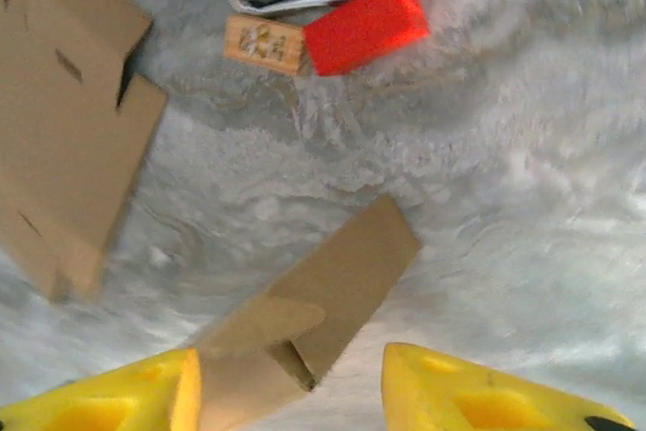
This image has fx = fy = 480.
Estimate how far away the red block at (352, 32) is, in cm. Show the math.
True span ≈ 6.4 cm
Edge pixels: (309, 52), (419, 2)
Span in the image = sqrt((419 - 309)^2 + (52 - 2)^2) = 121 px
Distance from the camera = focal length * true span / span in the image = 480 * 6.4 / 121 = 25.4 cm
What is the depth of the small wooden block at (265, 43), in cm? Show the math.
True span ≈ 2.8 cm
Edge pixels: (261, 64), (271, 20)
Span in the image = sqrt((271 - 261)^2 + (64 - 20)^2) = 45 px
Distance from the camera = focal length * true span / span in the image = 480 * 2.8 / 45 = 29.9 cm
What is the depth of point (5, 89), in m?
0.484
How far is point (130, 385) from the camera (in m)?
0.078
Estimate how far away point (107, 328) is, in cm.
49.3
